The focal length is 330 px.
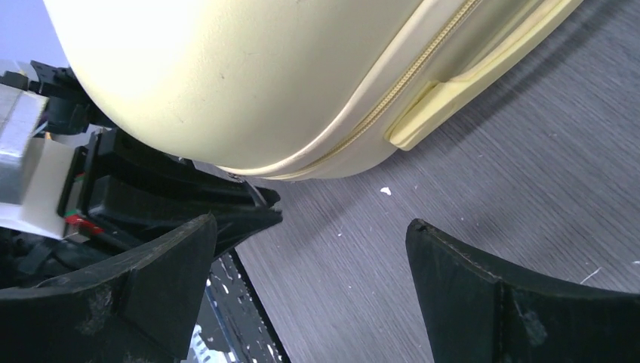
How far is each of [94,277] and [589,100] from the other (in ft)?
0.948

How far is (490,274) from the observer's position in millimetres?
82

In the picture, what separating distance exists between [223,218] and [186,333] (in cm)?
11.2

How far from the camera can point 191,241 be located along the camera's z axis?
0.393 ft

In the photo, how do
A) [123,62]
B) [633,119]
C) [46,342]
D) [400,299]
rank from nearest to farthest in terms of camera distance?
[46,342] → [123,62] → [633,119] → [400,299]

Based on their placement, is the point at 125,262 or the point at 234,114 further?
the point at 234,114

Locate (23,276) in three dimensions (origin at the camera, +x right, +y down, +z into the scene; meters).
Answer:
(-0.185, 0.057, 0.204)

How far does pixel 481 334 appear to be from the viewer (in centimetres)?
8.2

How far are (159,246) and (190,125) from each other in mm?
67

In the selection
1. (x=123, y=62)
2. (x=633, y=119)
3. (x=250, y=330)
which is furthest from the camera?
(x=250, y=330)

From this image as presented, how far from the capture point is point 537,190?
0.232m

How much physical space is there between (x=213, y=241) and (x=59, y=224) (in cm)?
9.2

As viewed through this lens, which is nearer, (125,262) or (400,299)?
(125,262)

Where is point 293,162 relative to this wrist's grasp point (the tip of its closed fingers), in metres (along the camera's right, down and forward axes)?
(-0.009, -0.030, 0.025)

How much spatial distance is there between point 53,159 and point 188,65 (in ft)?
0.353

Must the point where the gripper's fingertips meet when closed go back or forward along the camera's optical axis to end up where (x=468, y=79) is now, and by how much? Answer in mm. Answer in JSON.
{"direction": "forward", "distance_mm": 22}

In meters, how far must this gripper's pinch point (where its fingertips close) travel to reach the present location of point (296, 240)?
0.201

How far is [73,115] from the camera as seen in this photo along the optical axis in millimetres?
422

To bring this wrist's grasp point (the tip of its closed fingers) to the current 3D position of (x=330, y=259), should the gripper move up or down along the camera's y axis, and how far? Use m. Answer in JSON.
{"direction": "down", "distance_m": 0.054}

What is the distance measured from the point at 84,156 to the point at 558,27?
32.9cm

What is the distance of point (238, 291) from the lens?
386 millimetres

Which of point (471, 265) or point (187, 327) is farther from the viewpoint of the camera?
point (187, 327)

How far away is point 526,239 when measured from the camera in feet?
0.767

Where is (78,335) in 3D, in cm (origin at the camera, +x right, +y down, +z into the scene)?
(-4.7, 3.0, 6.4)

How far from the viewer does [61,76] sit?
40.6cm

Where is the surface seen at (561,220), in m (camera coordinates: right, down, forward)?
(0.170, 0.024, 0.223)

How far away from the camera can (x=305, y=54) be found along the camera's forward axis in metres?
0.130
